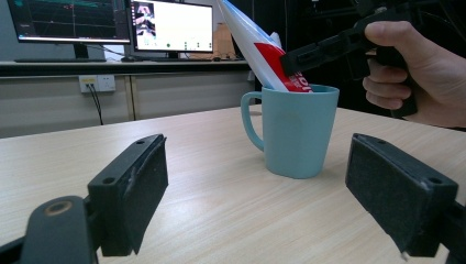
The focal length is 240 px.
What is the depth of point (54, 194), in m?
0.244
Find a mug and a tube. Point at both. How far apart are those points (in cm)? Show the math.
Mug: at (298, 112), depth ~ 25.0 cm
Tube: at (261, 51), depth ~ 26.5 cm
Offset in the image plane ~ 7.9 cm
Depth offset = 26.5 - 25.0 = 1.5 cm
Straight-line distance = sqrt(offset in the image plane**2 + depth offset**2) = sqrt(7.9**2 + 1.5**2) = 8.0 cm
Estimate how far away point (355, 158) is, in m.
0.094
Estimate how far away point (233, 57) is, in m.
2.182
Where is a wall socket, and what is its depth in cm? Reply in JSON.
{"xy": [99, 83], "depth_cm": 127.2}
